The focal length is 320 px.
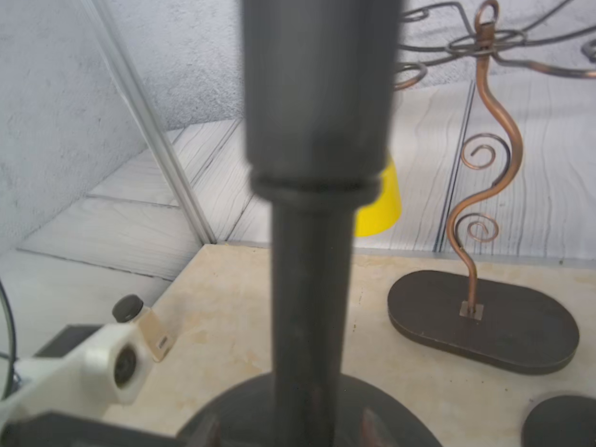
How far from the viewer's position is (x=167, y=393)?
1.528ft

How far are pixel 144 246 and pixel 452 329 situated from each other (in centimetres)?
55.5

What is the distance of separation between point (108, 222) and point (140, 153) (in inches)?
5.71

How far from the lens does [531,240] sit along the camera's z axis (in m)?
0.500

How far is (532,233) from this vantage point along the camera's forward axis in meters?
0.493

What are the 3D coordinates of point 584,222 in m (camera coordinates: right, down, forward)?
(0.400, -0.001, 0.459)

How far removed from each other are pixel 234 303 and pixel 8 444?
1.612 feet

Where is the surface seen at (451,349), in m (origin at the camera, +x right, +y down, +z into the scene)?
(0.190, 0.147, 0.399)

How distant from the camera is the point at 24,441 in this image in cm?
9.7

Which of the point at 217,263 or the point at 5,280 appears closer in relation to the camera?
the point at 5,280

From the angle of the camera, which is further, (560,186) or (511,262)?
(511,262)

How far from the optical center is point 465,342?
1.290 ft

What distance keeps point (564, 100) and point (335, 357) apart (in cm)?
48.9

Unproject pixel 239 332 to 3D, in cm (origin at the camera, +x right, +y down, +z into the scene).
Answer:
(-9.7, 16.9, 52.3)

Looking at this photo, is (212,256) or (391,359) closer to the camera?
(391,359)

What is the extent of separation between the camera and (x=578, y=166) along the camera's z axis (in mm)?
429

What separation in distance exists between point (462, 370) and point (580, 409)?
0.107 meters

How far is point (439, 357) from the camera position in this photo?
0.404 meters

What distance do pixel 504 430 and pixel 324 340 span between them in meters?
0.380

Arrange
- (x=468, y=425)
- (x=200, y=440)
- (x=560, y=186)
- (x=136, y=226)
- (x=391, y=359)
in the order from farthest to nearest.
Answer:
(x=136, y=226)
(x=560, y=186)
(x=391, y=359)
(x=468, y=425)
(x=200, y=440)

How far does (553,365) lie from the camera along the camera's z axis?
1.139 feet

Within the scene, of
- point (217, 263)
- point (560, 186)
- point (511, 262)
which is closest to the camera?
point (560, 186)

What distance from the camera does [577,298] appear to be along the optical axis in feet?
1.379
